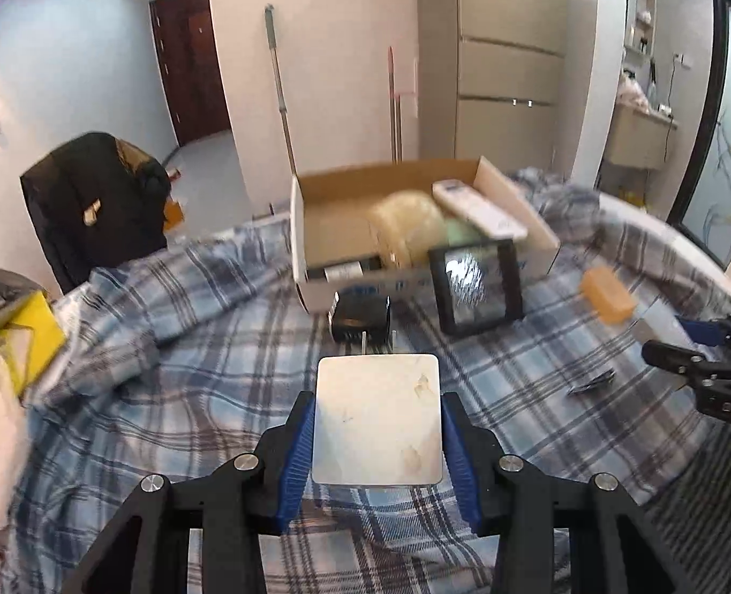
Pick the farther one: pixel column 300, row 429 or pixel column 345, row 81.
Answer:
pixel column 345, row 81
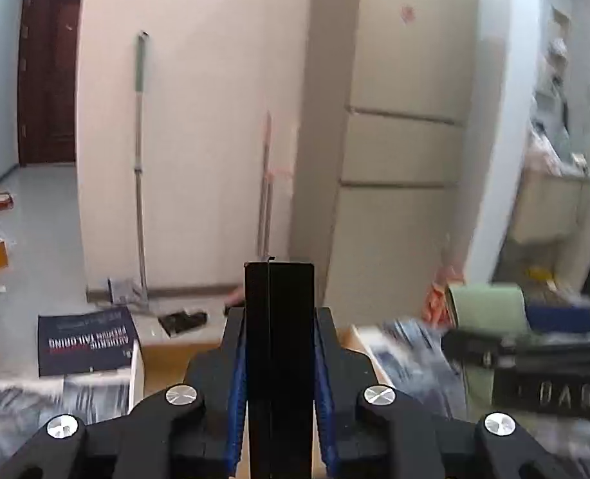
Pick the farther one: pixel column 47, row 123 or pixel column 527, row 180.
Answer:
pixel column 47, row 123
